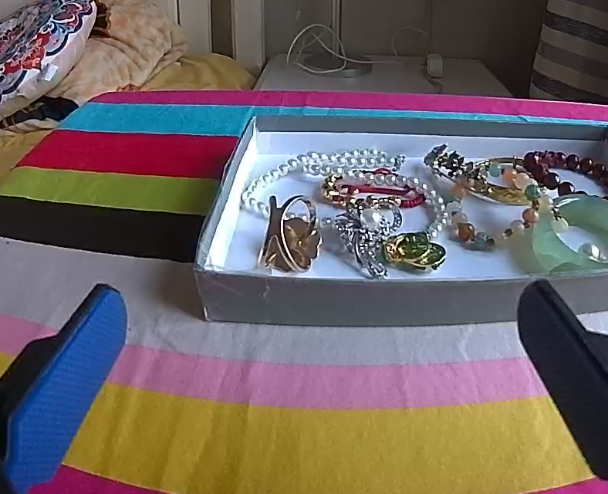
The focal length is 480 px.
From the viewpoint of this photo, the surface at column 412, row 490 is 16 centimeters away.
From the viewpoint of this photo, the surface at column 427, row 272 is 25 centimeters away.
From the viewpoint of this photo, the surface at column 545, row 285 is 10 centimeters away.
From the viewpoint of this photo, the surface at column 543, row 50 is 77 centimeters away.
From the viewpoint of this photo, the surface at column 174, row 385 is 20 centimeters away.
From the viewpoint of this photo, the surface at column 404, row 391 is 19 centimeters away.
